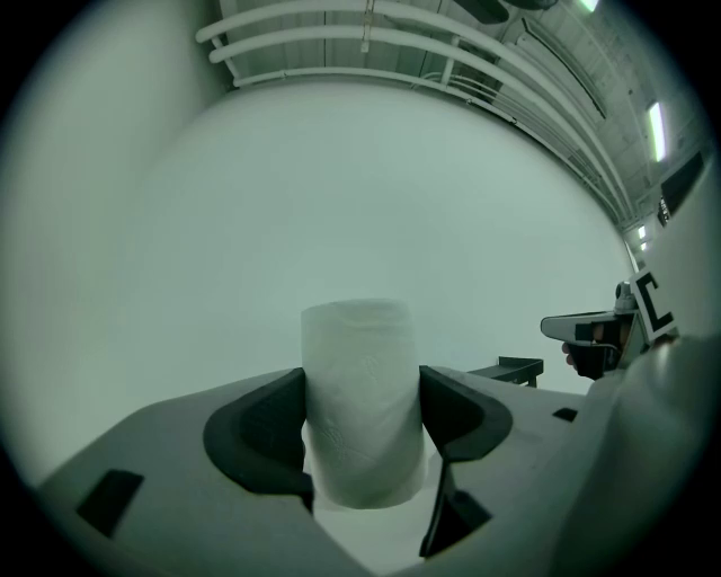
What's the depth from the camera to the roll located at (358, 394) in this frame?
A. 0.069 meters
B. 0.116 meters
A

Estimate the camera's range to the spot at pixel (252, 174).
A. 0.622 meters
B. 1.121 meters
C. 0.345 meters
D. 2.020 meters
C

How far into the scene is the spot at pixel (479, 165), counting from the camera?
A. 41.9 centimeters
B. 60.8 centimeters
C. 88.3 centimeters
A

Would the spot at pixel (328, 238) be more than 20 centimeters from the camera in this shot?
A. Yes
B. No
A

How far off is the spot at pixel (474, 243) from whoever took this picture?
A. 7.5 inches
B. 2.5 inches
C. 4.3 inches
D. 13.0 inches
D

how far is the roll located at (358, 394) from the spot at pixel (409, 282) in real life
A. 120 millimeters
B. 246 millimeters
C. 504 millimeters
B

